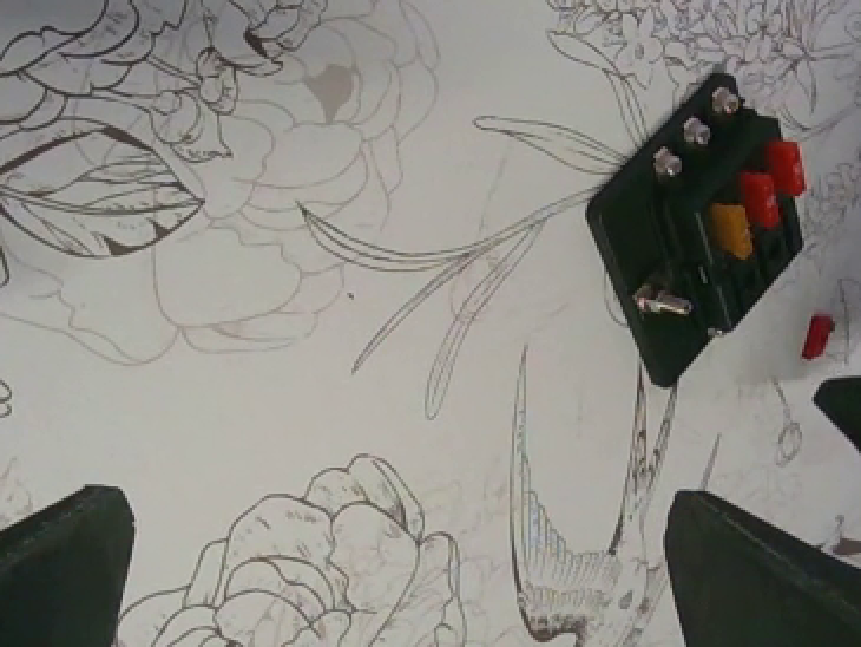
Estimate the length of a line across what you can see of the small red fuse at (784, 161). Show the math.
True size ≈ 1.8 cm
Opposite edges: (780, 139), (791, 195)
Apparent size = √((791 - 780)² + (195 - 139)²) = 57 px
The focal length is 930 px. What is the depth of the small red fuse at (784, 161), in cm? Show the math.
Distance from the camera = focal length · true size / apparent size = 930 · 1.8 / 57 = 29.4 cm
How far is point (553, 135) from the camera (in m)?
0.261
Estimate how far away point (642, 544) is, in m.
0.366
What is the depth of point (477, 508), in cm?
29.7
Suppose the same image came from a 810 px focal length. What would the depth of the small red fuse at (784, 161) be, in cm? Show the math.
Distance from the camera = focal length · true size / apparent size = 810 · 1.8 / 57 = 25.6 cm
